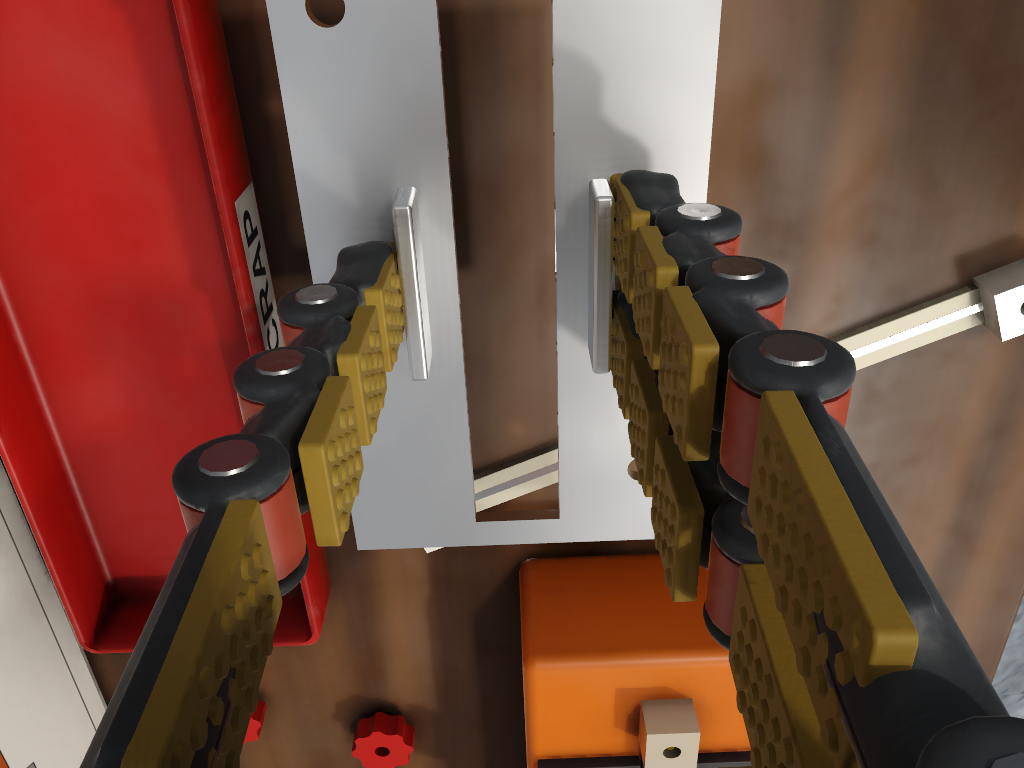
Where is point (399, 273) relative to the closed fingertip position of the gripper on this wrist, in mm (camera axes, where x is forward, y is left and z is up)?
(6, 22, 9)

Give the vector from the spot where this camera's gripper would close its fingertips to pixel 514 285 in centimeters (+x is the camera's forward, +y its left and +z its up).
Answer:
(11.1, -0.2, 1.9)

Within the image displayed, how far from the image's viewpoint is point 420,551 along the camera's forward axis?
0.336 m

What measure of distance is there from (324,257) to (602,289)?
0.061 m

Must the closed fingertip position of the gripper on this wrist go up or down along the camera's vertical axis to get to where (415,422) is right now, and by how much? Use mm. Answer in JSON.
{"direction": "down", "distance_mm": 23}

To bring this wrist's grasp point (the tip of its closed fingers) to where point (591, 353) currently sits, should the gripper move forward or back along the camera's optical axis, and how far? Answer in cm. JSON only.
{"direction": "forward", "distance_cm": 1.9}

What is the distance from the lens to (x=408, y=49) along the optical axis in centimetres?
16.5

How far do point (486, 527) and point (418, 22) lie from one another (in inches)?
4.87

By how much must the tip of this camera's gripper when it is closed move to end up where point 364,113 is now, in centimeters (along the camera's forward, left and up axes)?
(0.3, 2.9, 4.1)

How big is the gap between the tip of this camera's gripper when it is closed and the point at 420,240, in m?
0.029

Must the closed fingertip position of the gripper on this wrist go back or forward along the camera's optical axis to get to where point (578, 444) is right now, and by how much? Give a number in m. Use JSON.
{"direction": "forward", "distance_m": 0.043}

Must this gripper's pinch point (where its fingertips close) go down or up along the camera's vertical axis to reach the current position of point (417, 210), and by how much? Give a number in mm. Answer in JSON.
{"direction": "up", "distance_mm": 23}

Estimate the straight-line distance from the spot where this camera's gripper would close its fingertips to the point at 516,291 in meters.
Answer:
0.113

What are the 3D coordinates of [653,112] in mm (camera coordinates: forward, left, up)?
(172, -28, 55)

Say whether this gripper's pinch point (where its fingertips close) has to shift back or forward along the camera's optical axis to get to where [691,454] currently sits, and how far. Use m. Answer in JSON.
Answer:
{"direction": "back", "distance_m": 0.053}

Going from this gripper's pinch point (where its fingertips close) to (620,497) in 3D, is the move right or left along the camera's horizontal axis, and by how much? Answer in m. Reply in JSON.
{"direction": "right", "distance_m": 0.029}

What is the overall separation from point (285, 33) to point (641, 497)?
136 mm

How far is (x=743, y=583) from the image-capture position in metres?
0.109

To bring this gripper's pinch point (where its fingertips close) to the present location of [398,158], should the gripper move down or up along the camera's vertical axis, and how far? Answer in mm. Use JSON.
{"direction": "up", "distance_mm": 33}

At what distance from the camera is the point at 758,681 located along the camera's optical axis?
10.0 cm
